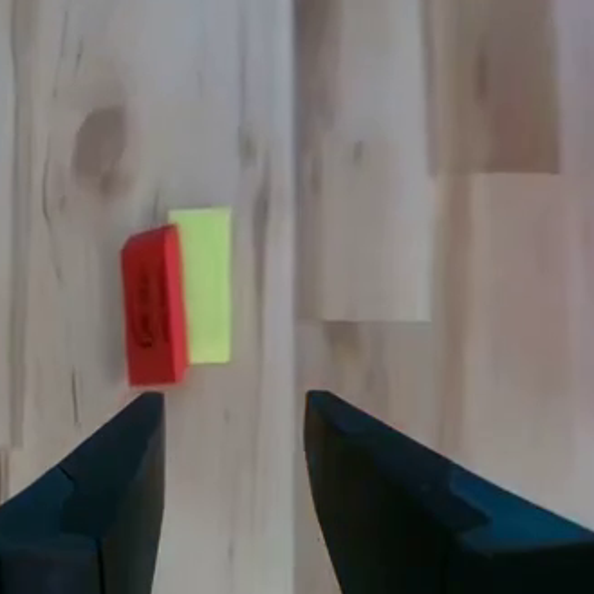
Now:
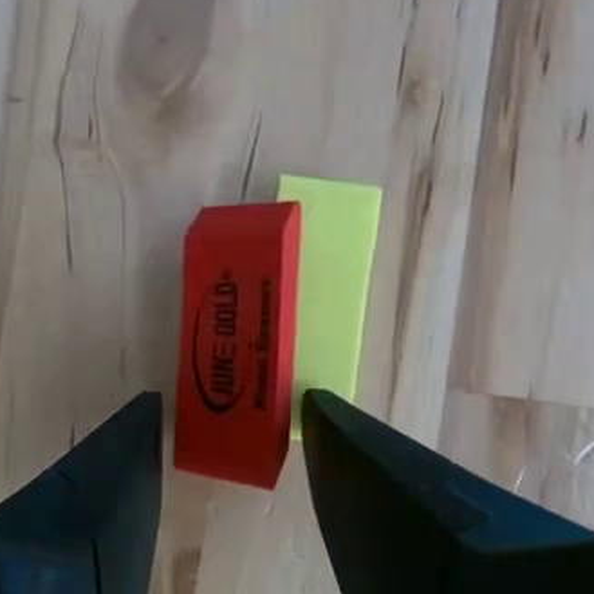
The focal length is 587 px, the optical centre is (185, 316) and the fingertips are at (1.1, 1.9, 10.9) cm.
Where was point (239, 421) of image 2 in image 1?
[157, 350]
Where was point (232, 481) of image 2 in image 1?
[161, 384]
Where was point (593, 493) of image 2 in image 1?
[403, 380]
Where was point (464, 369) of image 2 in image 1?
[302, 307]
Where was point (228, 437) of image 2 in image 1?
[153, 360]
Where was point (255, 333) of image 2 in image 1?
[160, 299]
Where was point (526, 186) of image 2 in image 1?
[327, 194]
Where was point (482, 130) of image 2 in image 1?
[294, 168]
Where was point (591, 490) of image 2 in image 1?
[401, 378]
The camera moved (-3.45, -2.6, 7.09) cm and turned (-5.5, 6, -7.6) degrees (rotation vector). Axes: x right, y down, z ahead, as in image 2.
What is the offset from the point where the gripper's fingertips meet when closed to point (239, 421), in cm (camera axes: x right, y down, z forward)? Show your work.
In image 1: (157, 350)
Lens distortion: small
Without the rotation = (157, 350) rotated by (5.5, -6, 7.6) degrees = (94, 286)
Parallax in x = 94 - 239 = -145 px
Pixels from centre = 94 - 185 = -91 px
Depth = (focal length * move right - pixels from centre * move ahead) / parallax = (587 * (-3.45) - (-91) * 7.09) / (-145) = (-2025.15 - (-645.19)) / (-145) = -1379.96 / (-145) = 9.5 cm
Right of the camera = (x - centre x) * depth / focal length = (239 - 185) * 9.5 / 587 = 0.9 cm
Down from the camera = (y - centre y) * depth / focal length = (421 - 316) * 9.5 / 587 = 1.7 cm
Offset = (right, down, depth) - fingertips = (0.9, 1.7, 9.5) - (1.1, 1.9, 10.9) = (-0.2, -0.2, -1.4) cm
Between the fingers? yes
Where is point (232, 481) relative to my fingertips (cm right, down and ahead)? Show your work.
In image 1: (161, 384)
Lens distortion: small
Without the rotation = (161, 384) rotated by (5.5, -6, 7.6) degrees = (94, 320)
Parallax in y = 320 - 481 = -161 px
Pixels from centre = 320 - 316 = 4 px
Depth = (focal length * move down - pixels from centre * move ahead) / parallax = (587 * (-2.6) - 4 * 7.09) / (-161) = (-1526.2 - 28.36) / (-161) = -1554.56 / (-161) = 9.7 cm
Right of the camera = (x - centre x) * depth / focal length = (232 - 185) * 9.7 / 587 = 0.8 cm
Down from the camera = (y - centre y) * depth / focal length = (481 - 316) * 9.7 / 587 = 2.7 cm
Offset = (right, down, depth) - fingertips = (0.8, 2.7, 9.7) - (1.1, 1.9, 10.9) = (-0.3, 0.8, -1.2) cm
Between the fingers? yes
